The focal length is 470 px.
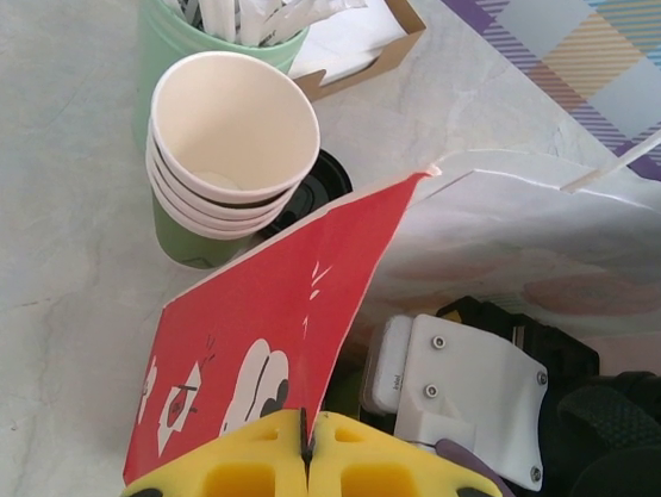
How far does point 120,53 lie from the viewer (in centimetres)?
40.8

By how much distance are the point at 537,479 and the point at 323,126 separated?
1.192ft

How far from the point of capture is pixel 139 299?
0.34 meters

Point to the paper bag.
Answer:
(276, 331)

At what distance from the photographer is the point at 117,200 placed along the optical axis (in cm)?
35.9

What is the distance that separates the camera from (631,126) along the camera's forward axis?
2.254 feet

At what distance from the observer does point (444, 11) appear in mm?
618

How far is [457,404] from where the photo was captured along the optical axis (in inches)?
7.25

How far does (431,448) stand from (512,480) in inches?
1.59

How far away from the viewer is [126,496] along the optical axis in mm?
59

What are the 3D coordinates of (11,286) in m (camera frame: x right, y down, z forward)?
(-0.220, 0.026, 0.308)

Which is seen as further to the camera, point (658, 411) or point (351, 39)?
point (351, 39)

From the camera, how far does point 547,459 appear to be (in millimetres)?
188

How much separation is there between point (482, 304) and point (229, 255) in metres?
0.18

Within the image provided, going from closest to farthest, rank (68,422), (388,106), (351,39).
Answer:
1. (68,422)
2. (351,39)
3. (388,106)

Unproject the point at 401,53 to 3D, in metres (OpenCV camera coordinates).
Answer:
(0.076, -0.210, 0.512)

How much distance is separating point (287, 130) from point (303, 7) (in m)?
0.07

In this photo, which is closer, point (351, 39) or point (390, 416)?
point (390, 416)
